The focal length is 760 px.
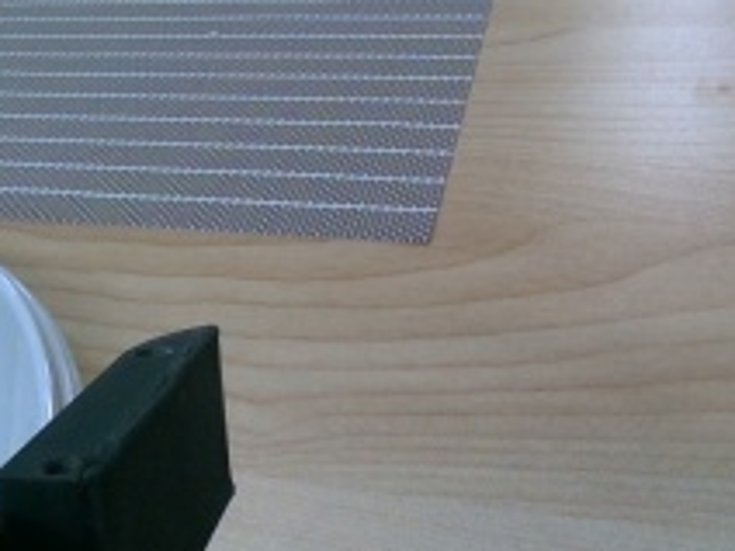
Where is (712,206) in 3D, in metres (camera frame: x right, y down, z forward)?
(0.095, -0.019, 0.201)

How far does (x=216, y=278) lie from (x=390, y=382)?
64 mm

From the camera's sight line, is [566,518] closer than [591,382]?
Yes

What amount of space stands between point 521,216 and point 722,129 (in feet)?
0.226

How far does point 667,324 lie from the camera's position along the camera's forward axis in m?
0.178

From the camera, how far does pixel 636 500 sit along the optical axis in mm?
151

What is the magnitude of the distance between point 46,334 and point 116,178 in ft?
0.278

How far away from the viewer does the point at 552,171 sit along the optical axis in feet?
0.725

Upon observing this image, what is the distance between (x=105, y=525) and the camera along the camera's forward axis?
0.221 feet

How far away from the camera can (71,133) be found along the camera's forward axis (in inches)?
10.89

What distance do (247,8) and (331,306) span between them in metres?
0.164

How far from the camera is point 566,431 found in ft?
0.540

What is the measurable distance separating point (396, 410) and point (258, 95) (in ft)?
0.464

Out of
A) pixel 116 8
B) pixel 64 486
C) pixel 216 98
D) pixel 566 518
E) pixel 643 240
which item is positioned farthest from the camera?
pixel 116 8

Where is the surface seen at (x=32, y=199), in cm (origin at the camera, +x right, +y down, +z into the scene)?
(-10.7, -2.4, 25.4)

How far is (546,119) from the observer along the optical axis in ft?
0.776

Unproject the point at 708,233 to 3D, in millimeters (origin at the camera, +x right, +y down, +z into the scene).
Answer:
(91, -11, 194)

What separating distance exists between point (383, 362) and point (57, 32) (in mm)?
225

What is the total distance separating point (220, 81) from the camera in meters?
0.282

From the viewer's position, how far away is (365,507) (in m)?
0.162

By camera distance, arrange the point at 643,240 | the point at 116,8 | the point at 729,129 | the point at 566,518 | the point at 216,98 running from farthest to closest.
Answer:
the point at 116,8, the point at 216,98, the point at 729,129, the point at 643,240, the point at 566,518

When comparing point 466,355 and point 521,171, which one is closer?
point 466,355

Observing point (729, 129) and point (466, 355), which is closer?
point (466, 355)
